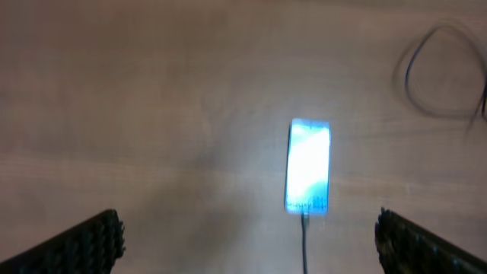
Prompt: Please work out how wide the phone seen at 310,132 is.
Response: 76 millimeters

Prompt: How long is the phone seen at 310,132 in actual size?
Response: 172 millimeters

